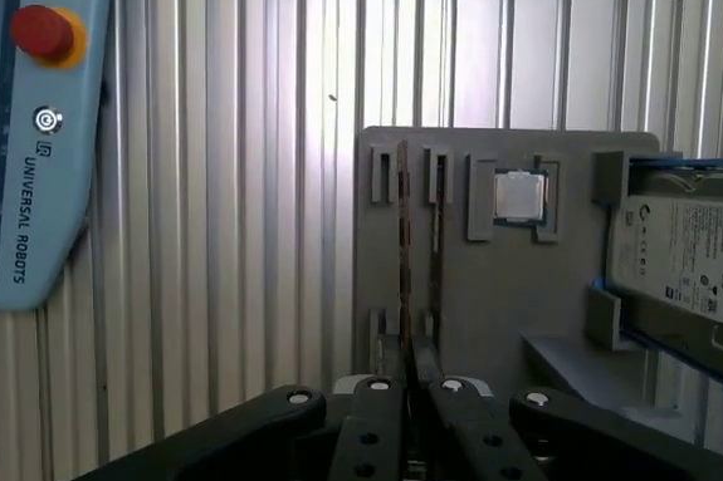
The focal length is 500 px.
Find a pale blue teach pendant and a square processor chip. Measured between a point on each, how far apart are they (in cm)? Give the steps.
Pale blue teach pendant: pixel (28, 96), depth ≈ 29.8 cm
Square processor chip: pixel (518, 196), depth ≈ 33.0 cm
Gap across the image ≈ 31.2 cm
Depth gap = 33.0 - 29.8 = 3.2 cm
Distance = sqrt(gap across the image^2 + depth gap^2) = sqrt(31.2^2 + 3.2^2) = 31.4 cm
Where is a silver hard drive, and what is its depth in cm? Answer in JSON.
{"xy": [684, 253], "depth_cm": 26.3}
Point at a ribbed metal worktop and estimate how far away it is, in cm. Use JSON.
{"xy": [243, 158], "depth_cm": 33.8}
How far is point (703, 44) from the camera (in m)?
0.341
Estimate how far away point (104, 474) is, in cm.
8.0
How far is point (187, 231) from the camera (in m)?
0.341
